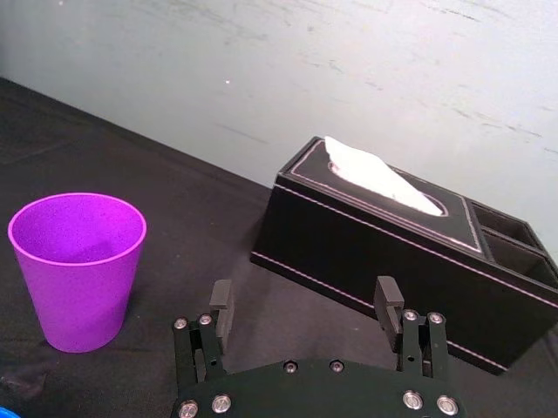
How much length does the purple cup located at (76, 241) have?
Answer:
9.2 centimeters
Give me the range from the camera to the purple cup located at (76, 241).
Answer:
21.5 centimeters
